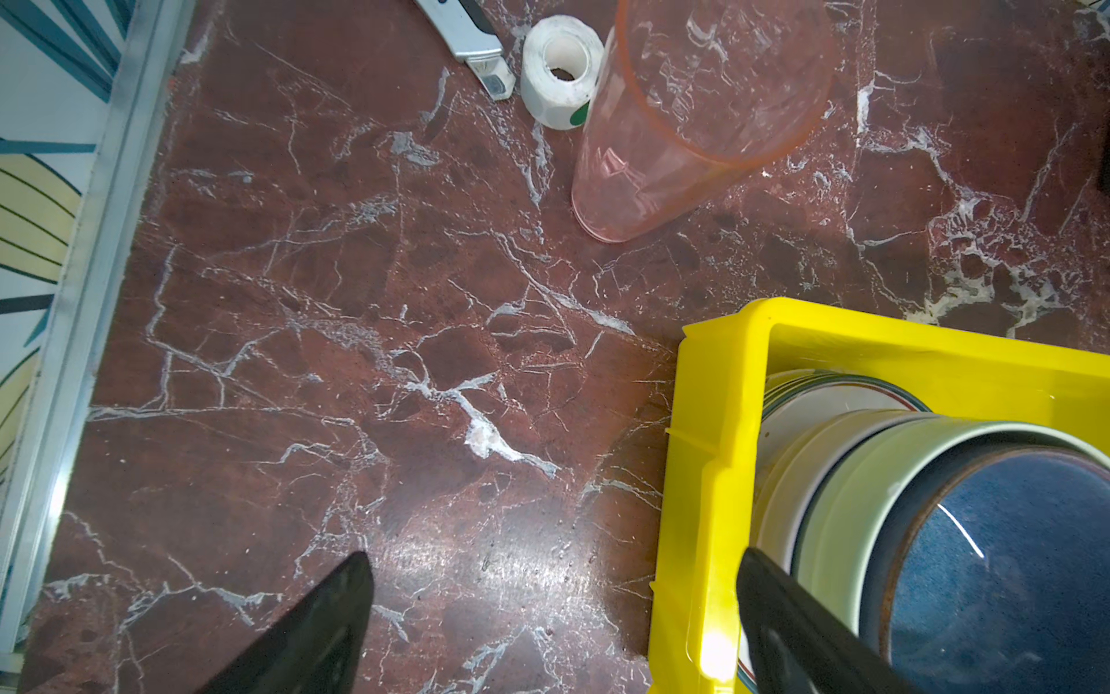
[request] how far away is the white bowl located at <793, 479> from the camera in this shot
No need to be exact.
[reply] 19 cm
